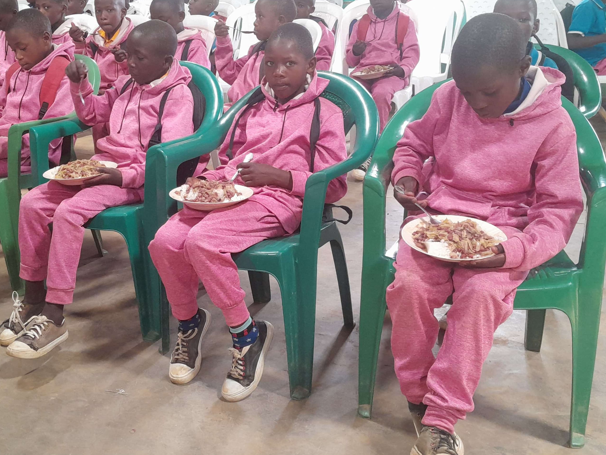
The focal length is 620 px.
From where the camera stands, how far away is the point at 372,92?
4.30 metres

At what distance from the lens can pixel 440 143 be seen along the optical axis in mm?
1954

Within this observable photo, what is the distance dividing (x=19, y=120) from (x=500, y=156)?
2.17 meters

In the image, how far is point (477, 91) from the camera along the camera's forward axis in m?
1.73

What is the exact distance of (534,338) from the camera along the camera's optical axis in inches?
89.1

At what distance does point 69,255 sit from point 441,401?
1348 millimetres

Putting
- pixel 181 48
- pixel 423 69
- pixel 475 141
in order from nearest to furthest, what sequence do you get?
pixel 475 141, pixel 181 48, pixel 423 69

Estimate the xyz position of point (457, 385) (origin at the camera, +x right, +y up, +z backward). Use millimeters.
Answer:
(379, -393, -1583)

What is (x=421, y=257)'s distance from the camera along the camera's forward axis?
170cm

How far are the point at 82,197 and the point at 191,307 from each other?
59cm

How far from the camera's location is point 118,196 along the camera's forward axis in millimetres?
2280

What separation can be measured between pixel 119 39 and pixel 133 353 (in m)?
2.58

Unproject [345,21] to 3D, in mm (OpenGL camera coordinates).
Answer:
(339, 1659, -5068)

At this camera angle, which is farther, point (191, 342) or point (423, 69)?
point (423, 69)

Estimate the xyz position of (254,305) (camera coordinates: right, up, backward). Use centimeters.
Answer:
(-21, -33, -261)

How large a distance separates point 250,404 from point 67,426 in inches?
22.3

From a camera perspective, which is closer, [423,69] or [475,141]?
[475,141]

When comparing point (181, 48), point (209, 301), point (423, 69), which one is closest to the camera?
point (209, 301)

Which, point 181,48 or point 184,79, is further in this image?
point 181,48

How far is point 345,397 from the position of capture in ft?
6.57

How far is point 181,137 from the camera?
7.67 ft

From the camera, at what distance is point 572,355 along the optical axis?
1730 mm

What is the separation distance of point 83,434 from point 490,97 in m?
1.51
